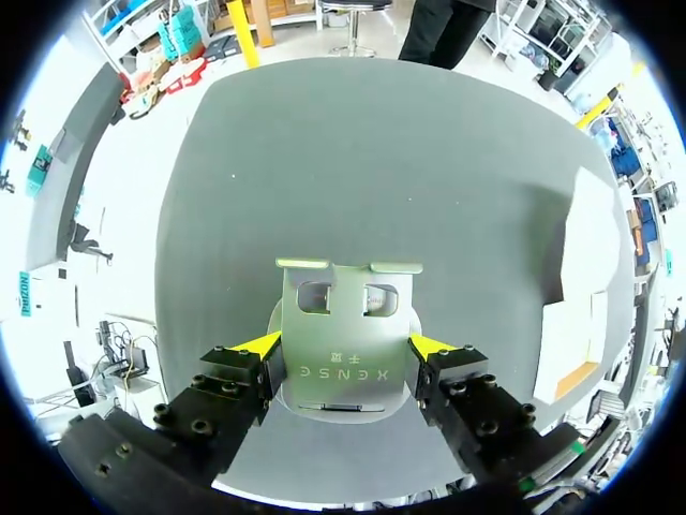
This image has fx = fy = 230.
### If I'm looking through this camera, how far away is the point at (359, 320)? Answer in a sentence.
Its depth is about 9.6 cm.

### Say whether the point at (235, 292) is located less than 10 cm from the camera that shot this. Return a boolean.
false

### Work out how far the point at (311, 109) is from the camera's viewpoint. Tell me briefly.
Approximately 25.8 cm.

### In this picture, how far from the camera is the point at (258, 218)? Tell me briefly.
Roughly 22.8 cm.

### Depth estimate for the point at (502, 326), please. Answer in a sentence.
Its depth is about 21.2 cm.

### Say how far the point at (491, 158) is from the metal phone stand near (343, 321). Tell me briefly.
Around 31.0 cm.

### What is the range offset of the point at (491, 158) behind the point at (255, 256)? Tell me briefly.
Close to 3.4 cm.

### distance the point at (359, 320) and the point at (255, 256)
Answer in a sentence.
I'd say 16.0 cm.

